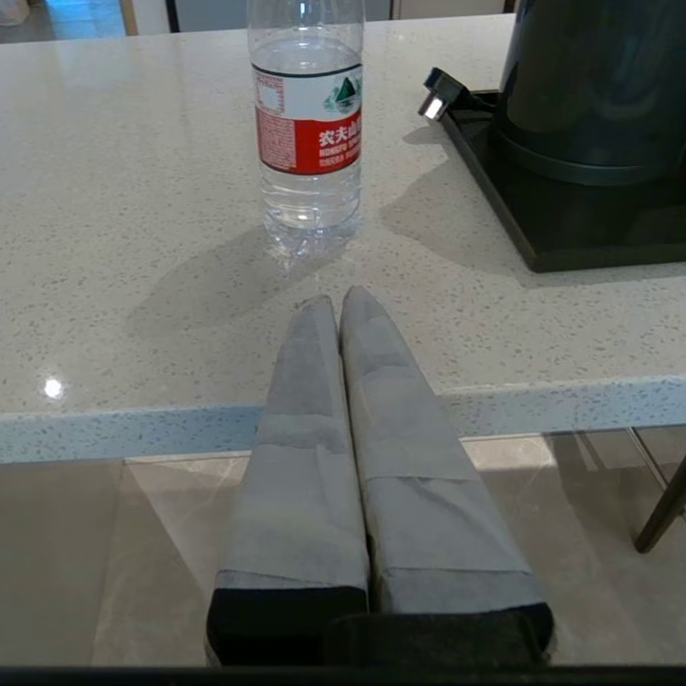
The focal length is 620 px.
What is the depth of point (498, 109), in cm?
48.8
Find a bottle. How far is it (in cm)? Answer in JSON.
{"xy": [306, 31], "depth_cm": 31.7}
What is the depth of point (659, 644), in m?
1.093
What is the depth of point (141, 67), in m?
0.671
